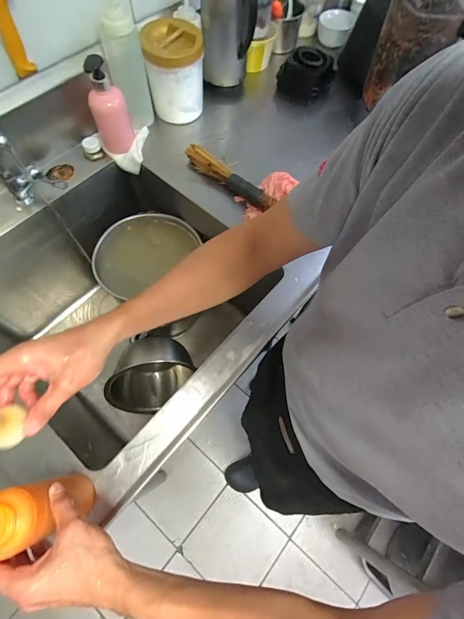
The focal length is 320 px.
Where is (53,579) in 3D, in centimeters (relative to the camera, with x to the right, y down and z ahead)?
(-17.8, 26.8, 31.4)

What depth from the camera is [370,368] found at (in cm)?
30.7

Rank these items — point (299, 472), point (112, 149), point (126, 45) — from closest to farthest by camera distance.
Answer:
point (299, 472), point (126, 45), point (112, 149)

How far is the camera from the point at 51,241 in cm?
80.2

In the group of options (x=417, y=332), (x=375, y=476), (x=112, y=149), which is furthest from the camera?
(x=112, y=149)

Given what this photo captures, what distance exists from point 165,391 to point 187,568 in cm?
75.6

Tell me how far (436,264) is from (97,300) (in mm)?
962

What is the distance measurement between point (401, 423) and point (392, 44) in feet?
2.835

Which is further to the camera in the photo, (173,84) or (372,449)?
(173,84)

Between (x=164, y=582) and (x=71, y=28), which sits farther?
(x=71, y=28)

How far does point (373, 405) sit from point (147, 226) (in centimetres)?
69.9

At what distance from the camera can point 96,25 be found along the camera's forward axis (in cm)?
73.9

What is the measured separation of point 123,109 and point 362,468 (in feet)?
2.686

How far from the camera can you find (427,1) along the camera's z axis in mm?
703

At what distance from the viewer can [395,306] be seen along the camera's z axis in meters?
0.267

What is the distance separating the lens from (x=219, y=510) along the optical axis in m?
1.247

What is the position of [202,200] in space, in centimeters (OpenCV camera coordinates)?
(-7.1, -25.9, 74.8)

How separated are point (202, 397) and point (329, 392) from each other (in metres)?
0.253

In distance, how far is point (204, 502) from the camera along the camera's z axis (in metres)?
1.254

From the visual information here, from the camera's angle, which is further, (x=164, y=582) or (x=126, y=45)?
(x=126, y=45)

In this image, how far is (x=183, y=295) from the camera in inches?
15.92

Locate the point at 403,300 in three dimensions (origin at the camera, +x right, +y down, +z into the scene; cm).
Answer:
(14.1, -0.7, 25.9)

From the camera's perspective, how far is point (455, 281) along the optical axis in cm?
21.6
